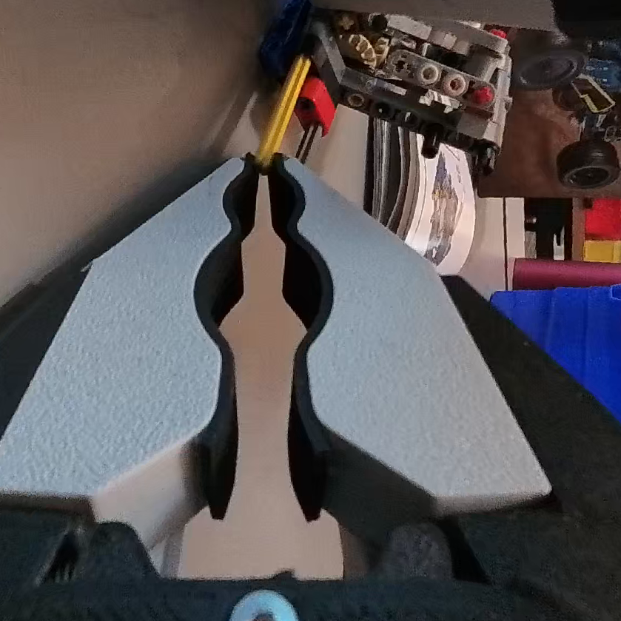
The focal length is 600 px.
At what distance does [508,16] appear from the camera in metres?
0.12

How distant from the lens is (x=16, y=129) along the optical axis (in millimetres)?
89

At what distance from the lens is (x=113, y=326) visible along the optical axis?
8.4cm

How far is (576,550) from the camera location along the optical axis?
0.07m

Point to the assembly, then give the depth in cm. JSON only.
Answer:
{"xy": [414, 72], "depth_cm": 15.5}

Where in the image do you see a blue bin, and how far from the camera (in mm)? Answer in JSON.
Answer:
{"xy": [568, 341], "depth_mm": 471}

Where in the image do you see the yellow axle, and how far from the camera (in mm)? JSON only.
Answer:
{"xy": [283, 111], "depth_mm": 138}

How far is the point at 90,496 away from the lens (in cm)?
6.5

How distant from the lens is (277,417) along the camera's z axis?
186mm

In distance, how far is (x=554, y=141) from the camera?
40.8 cm

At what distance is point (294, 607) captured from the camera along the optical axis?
0.06m
